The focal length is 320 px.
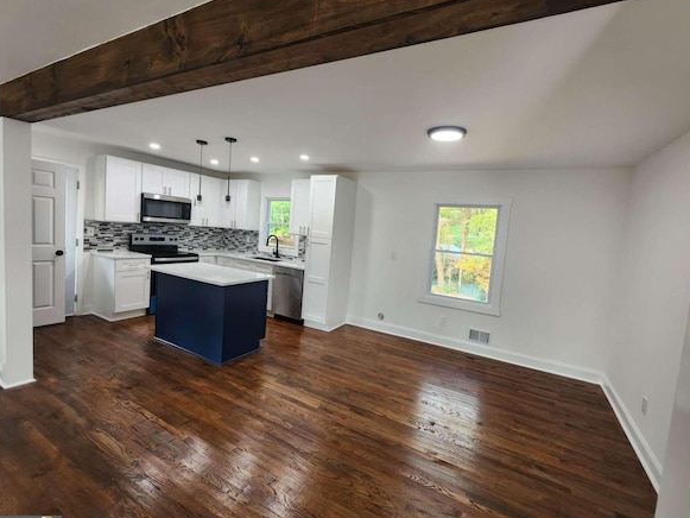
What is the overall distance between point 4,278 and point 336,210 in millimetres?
3262

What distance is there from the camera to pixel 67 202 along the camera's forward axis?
436 centimetres

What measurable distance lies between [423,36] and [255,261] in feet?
14.7

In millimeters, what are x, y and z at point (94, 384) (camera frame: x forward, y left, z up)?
(2782, 2101, -1053)

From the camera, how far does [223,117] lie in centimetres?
276

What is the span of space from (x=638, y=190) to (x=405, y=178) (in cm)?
252

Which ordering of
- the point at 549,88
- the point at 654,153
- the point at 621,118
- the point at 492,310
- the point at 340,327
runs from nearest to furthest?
the point at 549,88
the point at 621,118
the point at 654,153
the point at 492,310
the point at 340,327

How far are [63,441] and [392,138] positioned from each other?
10.7 feet

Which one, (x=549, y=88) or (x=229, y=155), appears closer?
(x=549, y=88)

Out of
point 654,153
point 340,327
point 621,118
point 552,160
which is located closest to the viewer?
point 621,118

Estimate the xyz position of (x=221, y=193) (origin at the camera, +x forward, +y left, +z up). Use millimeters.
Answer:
(5866, 2210, 1186)

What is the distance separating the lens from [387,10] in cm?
95

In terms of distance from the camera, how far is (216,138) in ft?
11.5

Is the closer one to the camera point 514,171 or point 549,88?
point 549,88

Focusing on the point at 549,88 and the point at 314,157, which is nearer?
the point at 549,88

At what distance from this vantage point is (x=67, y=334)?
3.87m

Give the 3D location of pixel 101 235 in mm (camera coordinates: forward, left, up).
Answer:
(4724, 3469, 331)

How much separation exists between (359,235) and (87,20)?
3710 mm

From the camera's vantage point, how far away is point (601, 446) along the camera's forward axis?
2337 mm

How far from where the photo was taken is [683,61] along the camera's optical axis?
1.39 meters

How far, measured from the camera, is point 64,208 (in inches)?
165

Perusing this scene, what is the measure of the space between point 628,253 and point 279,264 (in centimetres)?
423

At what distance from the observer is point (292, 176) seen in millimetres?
5434
